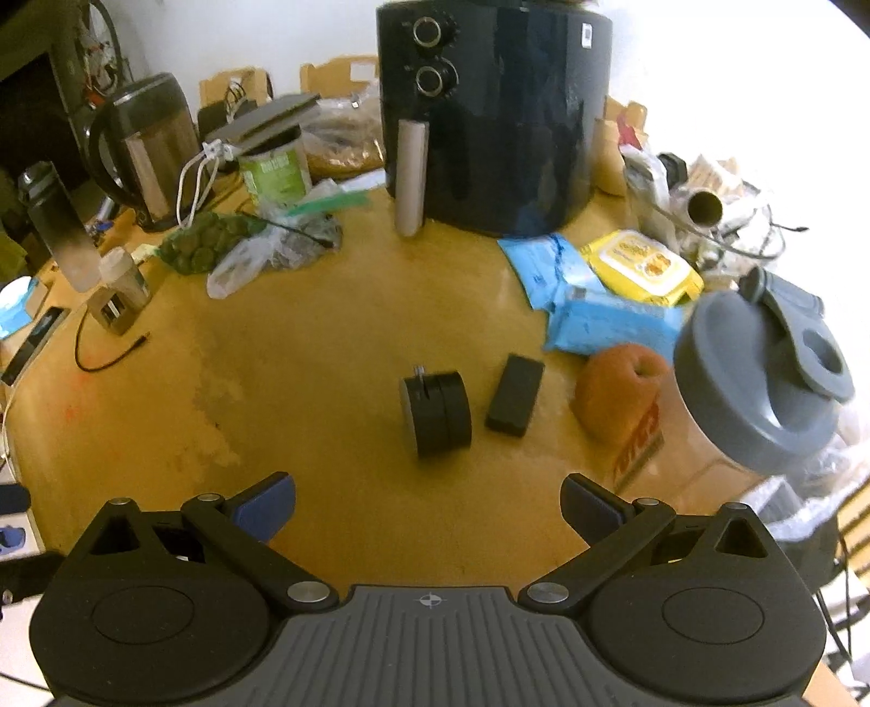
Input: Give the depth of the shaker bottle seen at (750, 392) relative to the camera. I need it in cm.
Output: From where the picture was taken, the shaker bottle seen at (750, 392) is about 11.7 centimeters away.
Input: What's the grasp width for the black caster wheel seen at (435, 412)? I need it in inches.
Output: A grasp on the black caster wheel seen at (435, 412) requires a jaw opening of about 1.6 inches.
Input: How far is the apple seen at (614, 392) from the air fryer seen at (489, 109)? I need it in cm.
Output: The distance of the apple seen at (614, 392) from the air fryer seen at (489, 109) is about 29.2 centimeters.
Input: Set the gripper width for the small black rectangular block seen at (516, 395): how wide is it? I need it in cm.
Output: To grasp the small black rectangular block seen at (516, 395), the gripper must open about 3.3 centimeters.
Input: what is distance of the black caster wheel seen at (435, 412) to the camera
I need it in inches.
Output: The black caster wheel seen at (435, 412) lies at roughly 10.3 inches from the camera.
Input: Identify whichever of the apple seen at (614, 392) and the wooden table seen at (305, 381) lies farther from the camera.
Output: Between the apple seen at (614, 392) and the wooden table seen at (305, 381), the one lying at greater depth is the wooden table.
